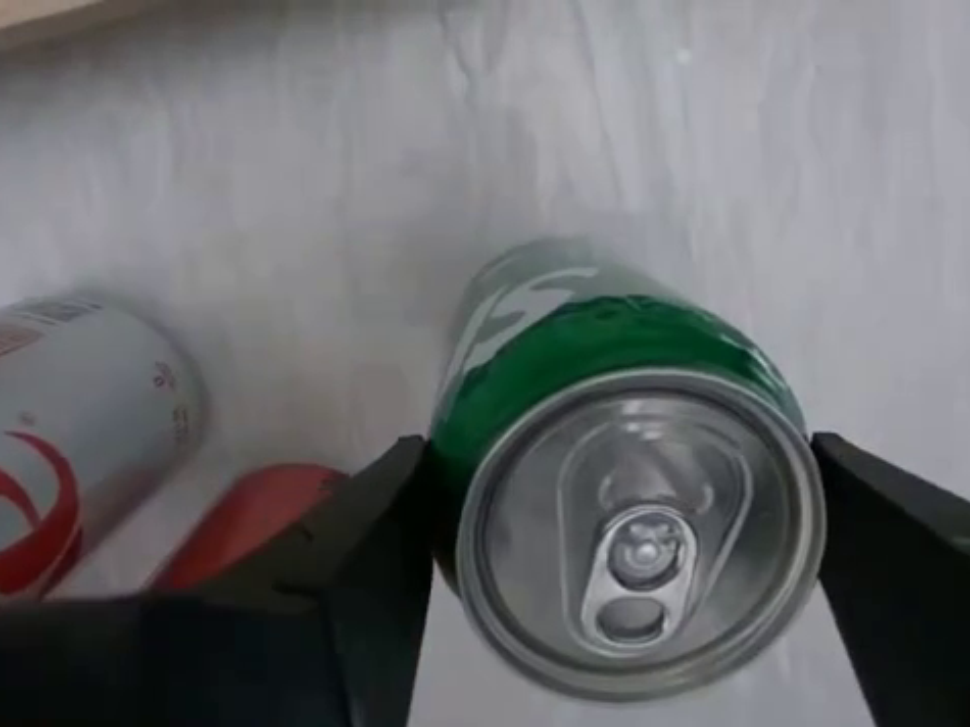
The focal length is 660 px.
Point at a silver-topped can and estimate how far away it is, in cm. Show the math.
Position in the image: (627, 476)
Edges: (440, 483), (810, 452)
Size in pixels = sqrt((810 - 440)**2 + (483 - 452)**2) = 371 px
Actual size ~ 5.2 cm
Depth = focal length * actual size / size in pixels = 660 * 5.2 / 371 = 9.3 cm
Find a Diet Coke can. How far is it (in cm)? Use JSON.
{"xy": [56, 395], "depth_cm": 13.8}
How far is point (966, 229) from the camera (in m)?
0.209
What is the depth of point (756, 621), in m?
0.099
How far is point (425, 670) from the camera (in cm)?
22.7
